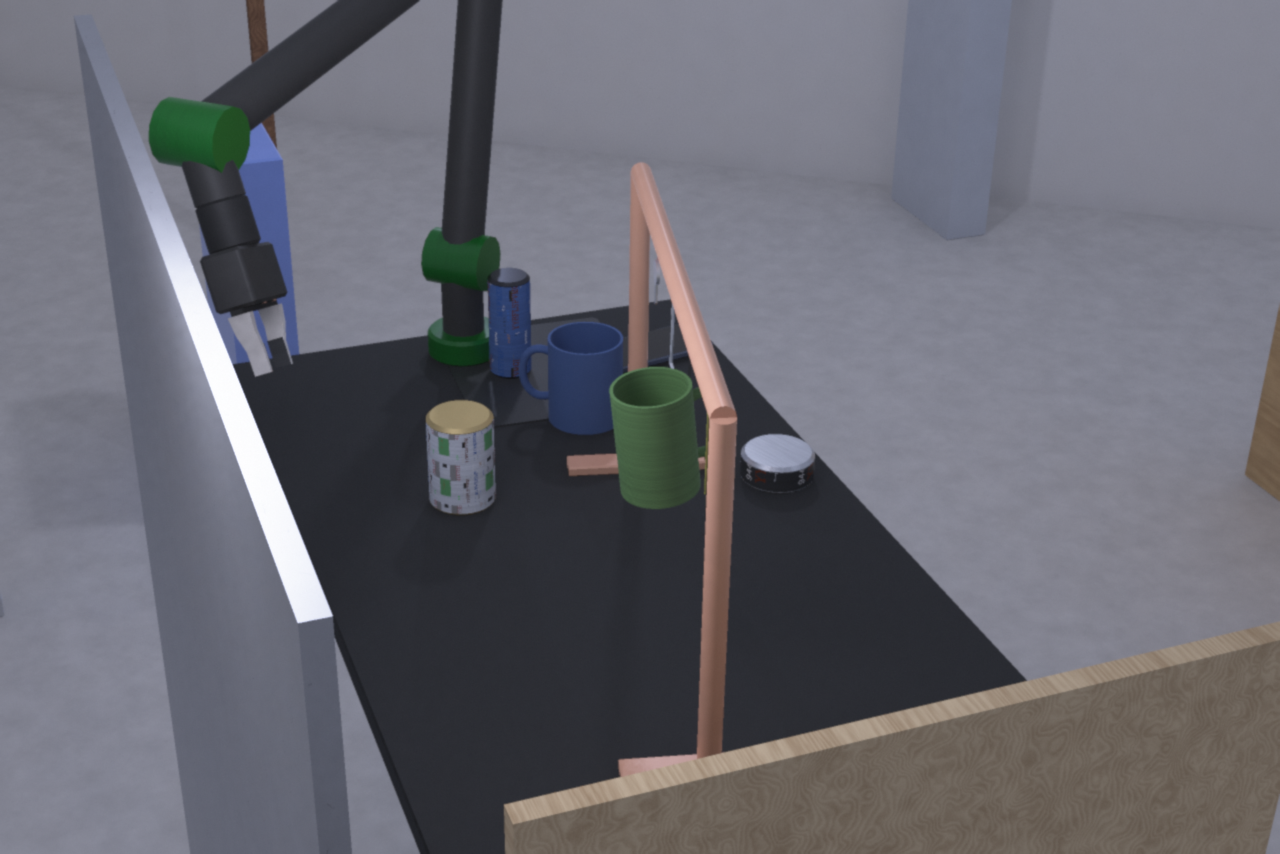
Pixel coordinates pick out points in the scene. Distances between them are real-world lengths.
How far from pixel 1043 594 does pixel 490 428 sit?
173.8 cm

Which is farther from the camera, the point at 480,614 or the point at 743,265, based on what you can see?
the point at 743,265

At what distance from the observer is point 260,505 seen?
1136 mm

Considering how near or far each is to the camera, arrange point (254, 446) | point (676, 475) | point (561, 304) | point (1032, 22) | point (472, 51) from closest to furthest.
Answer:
point (254, 446) < point (676, 475) < point (472, 51) < point (561, 304) < point (1032, 22)

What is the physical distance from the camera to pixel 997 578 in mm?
3459

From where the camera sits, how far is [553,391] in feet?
7.092

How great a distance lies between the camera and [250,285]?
72.60 inches

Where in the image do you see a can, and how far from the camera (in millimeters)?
(777, 464), 2046 millimeters

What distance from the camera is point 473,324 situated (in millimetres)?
2312

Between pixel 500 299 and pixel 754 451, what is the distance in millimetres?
392

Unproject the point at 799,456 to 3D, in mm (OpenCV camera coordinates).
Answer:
(182, 34, 2063)

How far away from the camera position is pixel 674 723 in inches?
66.52

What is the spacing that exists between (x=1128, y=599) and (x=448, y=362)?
164.5 cm

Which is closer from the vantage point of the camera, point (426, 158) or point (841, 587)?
point (841, 587)

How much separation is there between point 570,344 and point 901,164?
10.018 ft

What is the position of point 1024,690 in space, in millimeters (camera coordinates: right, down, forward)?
(274, 187, 1285)

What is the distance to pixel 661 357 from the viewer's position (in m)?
2.333

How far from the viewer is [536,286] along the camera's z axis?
460.5 cm
